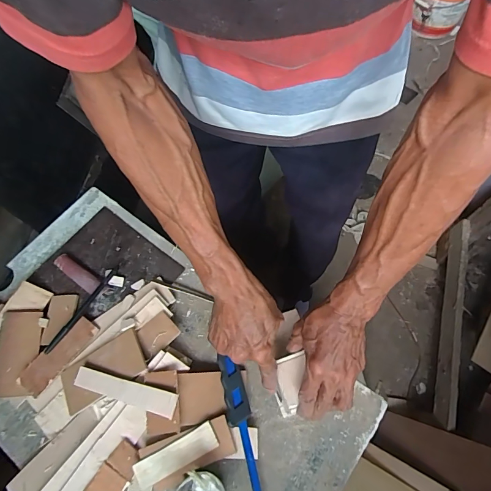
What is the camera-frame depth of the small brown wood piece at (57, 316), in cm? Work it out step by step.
Edges: (59, 295), (47, 345)
Actual size across the line of sight ~ 7.4 cm
Size in the image = sqrt((59 - 47)**2 + (345 - 295)**2) = 51 px
Focal length ~ 350 px
Depth = focal length * actual size / size in the image = 350 * 7.4 / 51 = 50.8 cm
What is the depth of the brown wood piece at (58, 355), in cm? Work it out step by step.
Edges: (91, 322), (25, 388)
Actual size across the line of sight ~ 12.7 cm
Size in the image = sqrt((91 - 25)**2 + (388 - 322)**2) = 93 px
Depth = focal length * actual size / size in the image = 350 * 12.7 / 93 = 47.8 cm
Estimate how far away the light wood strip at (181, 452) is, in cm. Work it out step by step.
Edges: (134, 482), (214, 431)
Actual size across the line of sight ~ 11.3 cm
Size in the image = sqrt((214 - 134)**2 + (482 - 431)**2) = 95 px
Depth = focal length * actual size / size in the image = 350 * 11.3 / 95 = 41.6 cm
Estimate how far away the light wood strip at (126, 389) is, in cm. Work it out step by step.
Edges: (77, 374), (176, 407)
Actual size across the line of sight ~ 13.1 cm
Size in the image = sqrt((176 - 77)**2 + (407 - 374)**2) = 104 px
Depth = focal length * actual size / size in the image = 350 * 13.1 / 104 = 44.1 cm
